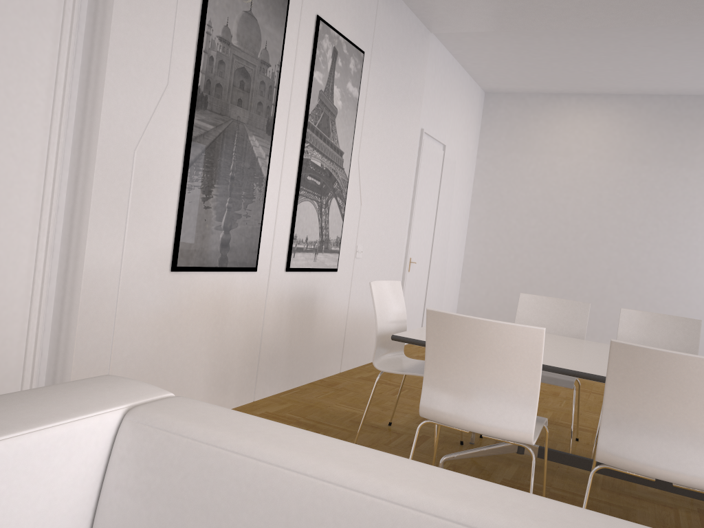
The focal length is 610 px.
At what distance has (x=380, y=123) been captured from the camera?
17.6 feet

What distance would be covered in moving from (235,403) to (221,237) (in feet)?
3.63

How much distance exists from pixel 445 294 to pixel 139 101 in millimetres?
6092

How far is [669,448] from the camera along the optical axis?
215 cm

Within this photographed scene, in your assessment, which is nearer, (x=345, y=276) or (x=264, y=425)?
(x=264, y=425)

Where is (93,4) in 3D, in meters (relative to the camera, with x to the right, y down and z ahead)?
(-1.16, -1.10, 2.73)

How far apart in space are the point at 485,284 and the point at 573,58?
3.33 meters

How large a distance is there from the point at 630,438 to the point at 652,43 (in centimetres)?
528

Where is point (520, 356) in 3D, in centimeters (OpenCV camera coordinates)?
(65, 41, 235)

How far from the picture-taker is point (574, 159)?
8.36m

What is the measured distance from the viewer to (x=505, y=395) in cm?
241

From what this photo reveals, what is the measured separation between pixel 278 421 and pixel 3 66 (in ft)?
7.85

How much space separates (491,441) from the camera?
3850mm

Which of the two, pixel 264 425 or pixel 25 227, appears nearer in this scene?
pixel 264 425

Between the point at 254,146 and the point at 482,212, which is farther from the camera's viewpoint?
the point at 482,212

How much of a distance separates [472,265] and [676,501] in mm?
5803

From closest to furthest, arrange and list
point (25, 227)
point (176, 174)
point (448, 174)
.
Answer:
point (25, 227)
point (176, 174)
point (448, 174)

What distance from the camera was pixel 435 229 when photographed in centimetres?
753

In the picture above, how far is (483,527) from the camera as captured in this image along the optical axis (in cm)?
75

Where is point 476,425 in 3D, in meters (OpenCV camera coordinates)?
(0.50, 0.70, 2.44)

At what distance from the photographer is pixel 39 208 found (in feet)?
8.70

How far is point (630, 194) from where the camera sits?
8042mm

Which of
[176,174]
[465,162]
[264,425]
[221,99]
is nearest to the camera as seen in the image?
[264,425]
